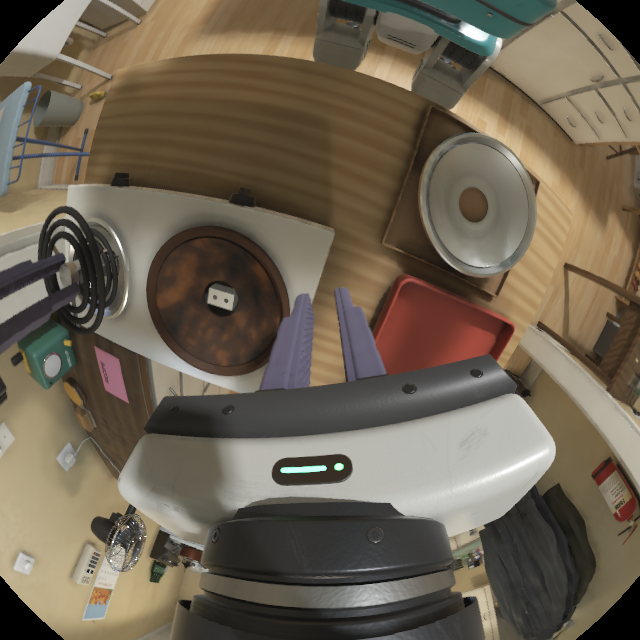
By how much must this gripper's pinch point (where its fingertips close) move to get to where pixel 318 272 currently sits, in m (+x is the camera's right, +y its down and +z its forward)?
(-0.005, -0.035, 0.042)

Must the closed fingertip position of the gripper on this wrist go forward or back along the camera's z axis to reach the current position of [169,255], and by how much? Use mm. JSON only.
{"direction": "forward", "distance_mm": 35}

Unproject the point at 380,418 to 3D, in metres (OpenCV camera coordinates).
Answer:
(0.016, 0.027, 0.062)

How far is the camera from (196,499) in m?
0.044

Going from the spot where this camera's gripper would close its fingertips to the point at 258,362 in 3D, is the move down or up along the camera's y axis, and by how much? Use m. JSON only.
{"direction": "down", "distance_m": 0.066}

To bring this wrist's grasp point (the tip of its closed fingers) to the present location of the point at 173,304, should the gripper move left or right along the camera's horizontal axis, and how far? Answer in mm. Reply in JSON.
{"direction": "left", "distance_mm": 195}

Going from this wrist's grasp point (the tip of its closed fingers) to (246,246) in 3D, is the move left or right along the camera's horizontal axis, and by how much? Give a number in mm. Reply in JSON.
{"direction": "left", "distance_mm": 77}

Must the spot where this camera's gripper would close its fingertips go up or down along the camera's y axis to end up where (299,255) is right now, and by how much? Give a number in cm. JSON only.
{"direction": "up", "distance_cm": 5.1}

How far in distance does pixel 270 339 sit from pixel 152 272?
16.8cm

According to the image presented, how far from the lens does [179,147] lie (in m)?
0.247

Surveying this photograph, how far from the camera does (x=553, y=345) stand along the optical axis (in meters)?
0.963

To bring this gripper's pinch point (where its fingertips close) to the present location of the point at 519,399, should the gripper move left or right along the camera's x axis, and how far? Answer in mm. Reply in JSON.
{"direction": "right", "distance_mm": 54}

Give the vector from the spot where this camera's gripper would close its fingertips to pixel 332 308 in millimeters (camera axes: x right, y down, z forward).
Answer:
(14, -2, 136)

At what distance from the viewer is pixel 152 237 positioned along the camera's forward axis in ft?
0.769

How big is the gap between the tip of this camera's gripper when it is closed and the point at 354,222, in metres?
0.144

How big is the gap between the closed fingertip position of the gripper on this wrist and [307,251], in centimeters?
6.6

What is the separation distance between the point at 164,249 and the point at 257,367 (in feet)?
0.591

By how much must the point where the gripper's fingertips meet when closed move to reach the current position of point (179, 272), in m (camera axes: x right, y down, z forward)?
(-0.177, -0.045, 0.059)

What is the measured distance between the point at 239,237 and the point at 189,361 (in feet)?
0.594

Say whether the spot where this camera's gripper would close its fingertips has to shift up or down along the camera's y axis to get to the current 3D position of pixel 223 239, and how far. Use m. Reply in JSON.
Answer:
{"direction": "up", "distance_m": 0.071}
